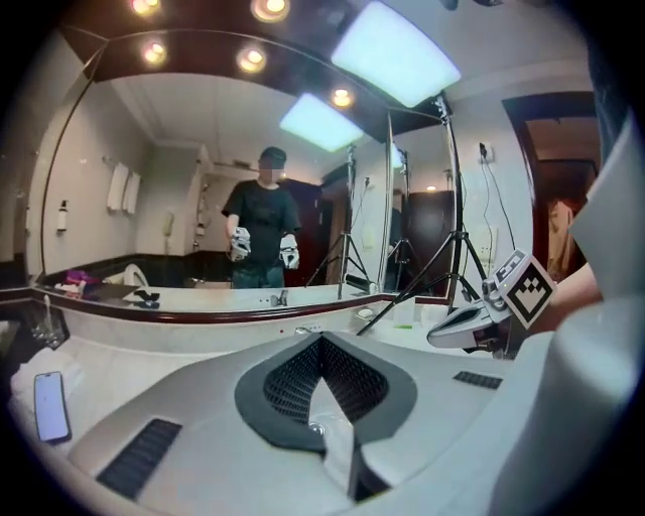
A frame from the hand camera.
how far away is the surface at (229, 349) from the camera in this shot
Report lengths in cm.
35.7 cm
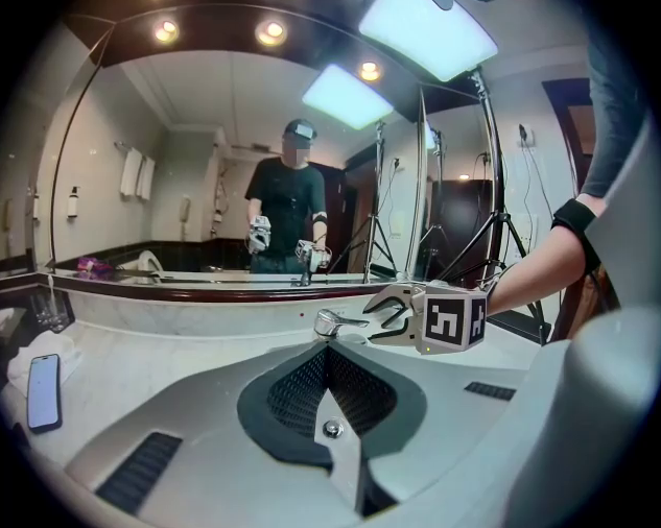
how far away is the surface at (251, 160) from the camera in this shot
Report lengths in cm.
174.9 cm
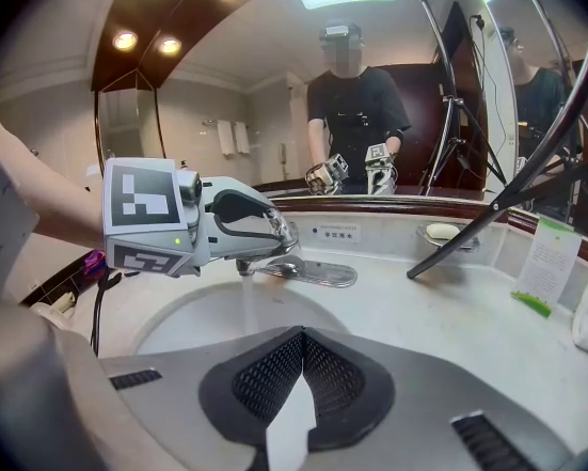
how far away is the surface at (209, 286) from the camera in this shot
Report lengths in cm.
34.0 cm
